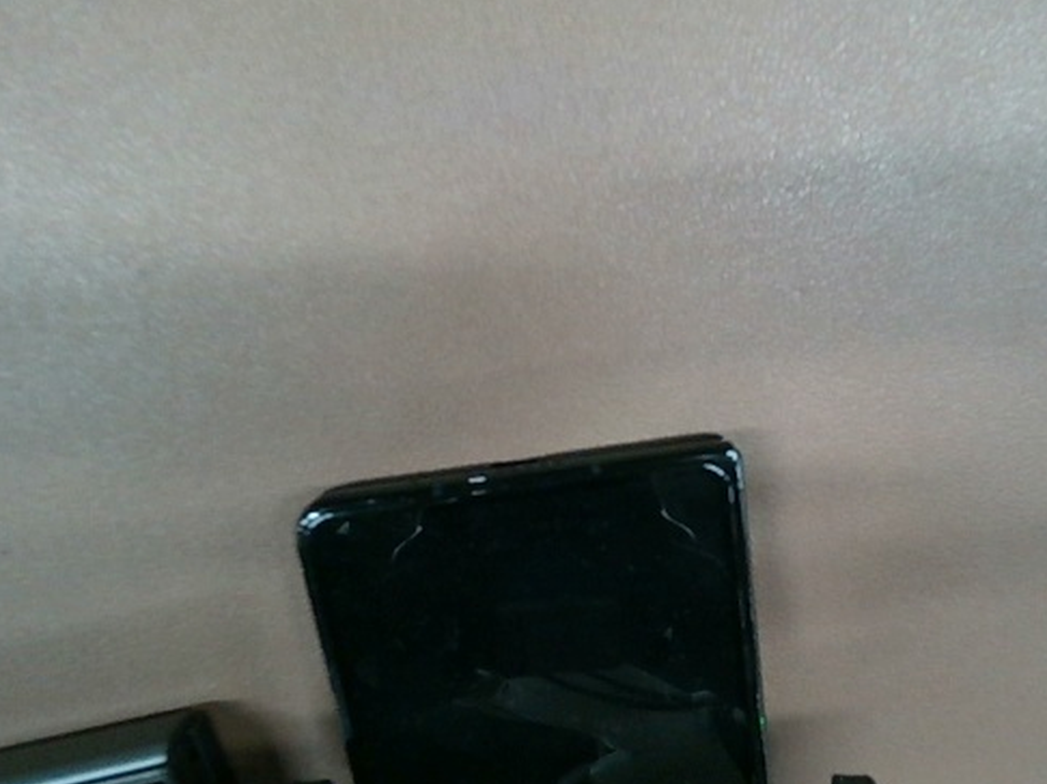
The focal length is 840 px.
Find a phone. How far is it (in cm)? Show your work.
Location: (535, 625)
Edges: (347, 744), (762, 708)
Span in the image = √((762 - 347)² + (744 - 708)²) = 417 px
Actual span ≈ 7.0 cm
Distance from the camera = focal length · actual span / span in the image = 840 · 7.0 / 417 = 14.1 cm
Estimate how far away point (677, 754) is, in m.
0.14
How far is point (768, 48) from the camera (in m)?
0.12
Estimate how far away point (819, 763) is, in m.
0.16
